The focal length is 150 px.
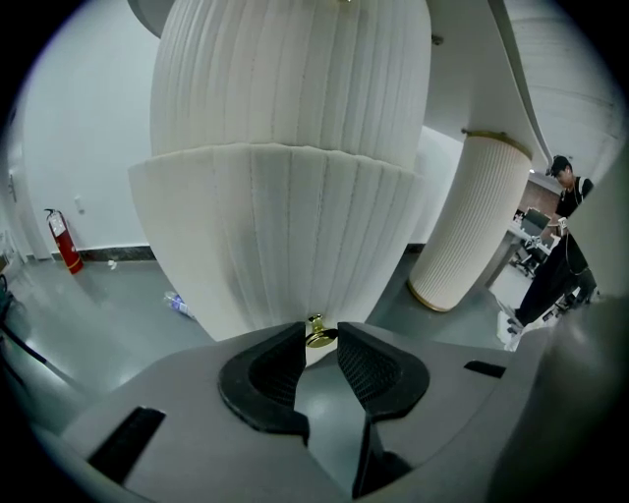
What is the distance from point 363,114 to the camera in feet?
0.253

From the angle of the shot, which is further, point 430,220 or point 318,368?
point 430,220

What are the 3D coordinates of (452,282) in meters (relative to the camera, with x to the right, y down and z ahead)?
(0.542, 0.128, 0.474)

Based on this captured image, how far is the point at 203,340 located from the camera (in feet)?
1.157

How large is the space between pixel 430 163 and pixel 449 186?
0.235 metres

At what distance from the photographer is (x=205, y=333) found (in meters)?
0.370

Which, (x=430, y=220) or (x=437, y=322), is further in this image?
(x=430, y=220)

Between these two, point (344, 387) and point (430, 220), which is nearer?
point (344, 387)

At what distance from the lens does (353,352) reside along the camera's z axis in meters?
0.082

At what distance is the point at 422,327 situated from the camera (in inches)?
19.62

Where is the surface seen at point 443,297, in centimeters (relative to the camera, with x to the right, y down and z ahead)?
(53.8, 19.9, 51.3)

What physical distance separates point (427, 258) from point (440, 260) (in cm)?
7.5

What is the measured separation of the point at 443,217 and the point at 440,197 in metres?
0.384

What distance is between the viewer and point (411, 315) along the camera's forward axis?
1.789 feet

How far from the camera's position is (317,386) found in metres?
0.330

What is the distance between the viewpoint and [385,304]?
596 millimetres

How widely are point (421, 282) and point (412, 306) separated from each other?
116 mm
